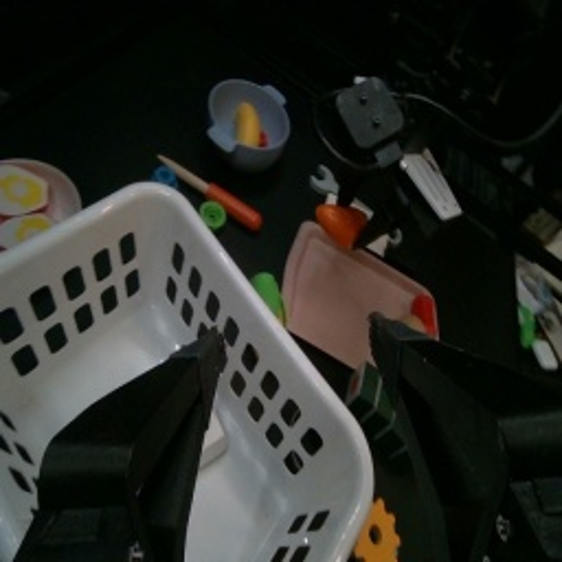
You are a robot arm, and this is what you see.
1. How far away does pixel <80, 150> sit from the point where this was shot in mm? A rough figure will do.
It's about 437 mm away.
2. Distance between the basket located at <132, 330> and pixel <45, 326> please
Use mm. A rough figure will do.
86 mm or so.
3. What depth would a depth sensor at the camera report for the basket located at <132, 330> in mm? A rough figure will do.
About 355 mm from the camera.
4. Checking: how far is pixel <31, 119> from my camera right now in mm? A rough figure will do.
About 436 mm.
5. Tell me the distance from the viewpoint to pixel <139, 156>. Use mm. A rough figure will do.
It's 463 mm away.
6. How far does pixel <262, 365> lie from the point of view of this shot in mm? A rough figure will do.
298 mm, roughly.
